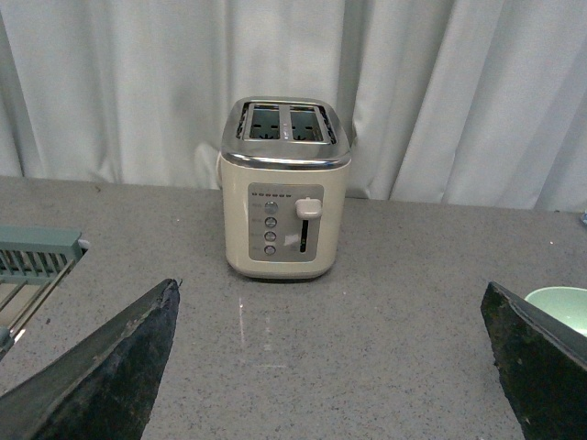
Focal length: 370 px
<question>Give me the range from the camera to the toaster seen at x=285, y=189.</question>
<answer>15.8 in.</answer>
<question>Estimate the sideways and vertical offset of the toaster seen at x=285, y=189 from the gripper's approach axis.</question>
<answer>Left by 0.7 in; down by 3.9 in.</answer>
